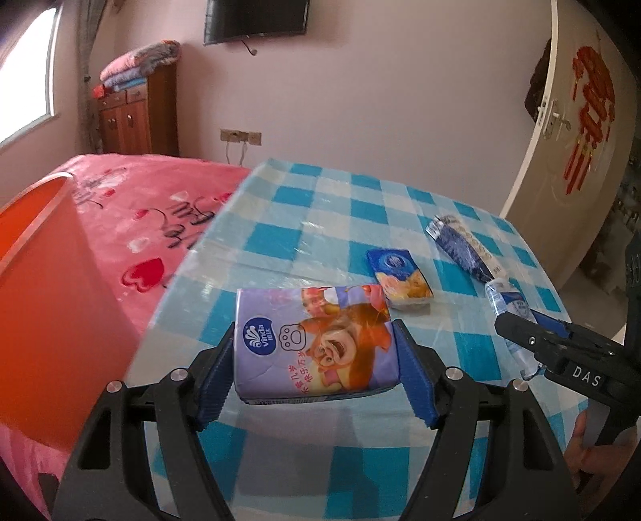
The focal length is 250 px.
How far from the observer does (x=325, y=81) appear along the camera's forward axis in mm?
1141

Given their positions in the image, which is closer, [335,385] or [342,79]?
[335,385]

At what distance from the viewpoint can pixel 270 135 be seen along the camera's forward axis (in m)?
1.458

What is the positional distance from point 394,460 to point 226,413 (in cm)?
12.1

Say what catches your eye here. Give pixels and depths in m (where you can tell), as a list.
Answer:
- blue-and-white checked desk (333, 209): 0.346 m
- orange bin (52, 312)
- purple rectangular Vinda tissue pack (314, 340): 0.099 m

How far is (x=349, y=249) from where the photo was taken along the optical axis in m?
0.283

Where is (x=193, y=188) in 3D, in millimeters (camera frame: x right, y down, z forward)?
(-322, -192, 564)

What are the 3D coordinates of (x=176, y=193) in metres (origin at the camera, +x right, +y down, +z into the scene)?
(-0.364, -0.177, 0.543)

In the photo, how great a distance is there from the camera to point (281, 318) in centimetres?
10.2

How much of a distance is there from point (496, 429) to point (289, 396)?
8.2cm

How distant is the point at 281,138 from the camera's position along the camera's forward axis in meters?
1.452

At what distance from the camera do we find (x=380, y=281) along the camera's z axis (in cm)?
23.4

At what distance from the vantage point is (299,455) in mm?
122

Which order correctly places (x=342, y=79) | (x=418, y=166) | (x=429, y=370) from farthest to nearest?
(x=418, y=166) → (x=342, y=79) → (x=429, y=370)

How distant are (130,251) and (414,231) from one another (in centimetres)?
51.9

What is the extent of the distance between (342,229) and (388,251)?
2.78 inches

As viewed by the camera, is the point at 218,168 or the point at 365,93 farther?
the point at 365,93

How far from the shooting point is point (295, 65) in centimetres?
110.9
